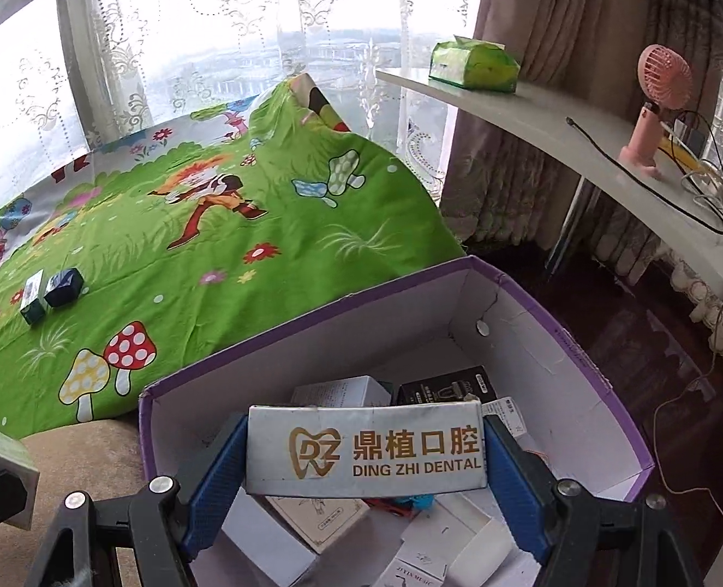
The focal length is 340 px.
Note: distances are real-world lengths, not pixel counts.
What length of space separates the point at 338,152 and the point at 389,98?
0.420 meters

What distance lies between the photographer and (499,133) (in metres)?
0.827

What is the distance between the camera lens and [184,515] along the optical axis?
0.058 metres

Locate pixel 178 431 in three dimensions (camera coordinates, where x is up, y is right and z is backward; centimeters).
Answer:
(-10.7, -14.9, -22.5)

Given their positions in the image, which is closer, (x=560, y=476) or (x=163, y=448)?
(x=163, y=448)

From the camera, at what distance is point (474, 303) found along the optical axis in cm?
31.6

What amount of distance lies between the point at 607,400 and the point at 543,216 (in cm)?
108.2

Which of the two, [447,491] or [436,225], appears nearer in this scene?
[447,491]

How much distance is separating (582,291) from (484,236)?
1.928 feet

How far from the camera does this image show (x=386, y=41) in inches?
22.67

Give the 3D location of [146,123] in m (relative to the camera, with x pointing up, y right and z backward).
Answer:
(0.388, -0.467, -0.559)

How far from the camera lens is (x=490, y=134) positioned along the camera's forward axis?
0.822 m

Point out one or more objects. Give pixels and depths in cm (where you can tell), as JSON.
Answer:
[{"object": "purple bin", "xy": [610, 402], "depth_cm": 19.1}, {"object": "dark blue box", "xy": [65, 288]}, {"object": "green tissue pack", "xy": [474, 64], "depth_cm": 42.4}, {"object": "pink handheld fan", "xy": [657, 108]}, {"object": "curved white shelf", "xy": [561, 129], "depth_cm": 34.9}]

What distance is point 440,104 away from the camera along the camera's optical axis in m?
0.864

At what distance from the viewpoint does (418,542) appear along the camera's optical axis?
0.206 m

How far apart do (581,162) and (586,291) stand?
1230mm

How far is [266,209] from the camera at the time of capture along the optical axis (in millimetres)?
369

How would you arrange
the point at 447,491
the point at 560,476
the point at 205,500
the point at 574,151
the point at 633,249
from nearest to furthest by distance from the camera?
the point at 205,500 → the point at 447,491 → the point at 560,476 → the point at 574,151 → the point at 633,249
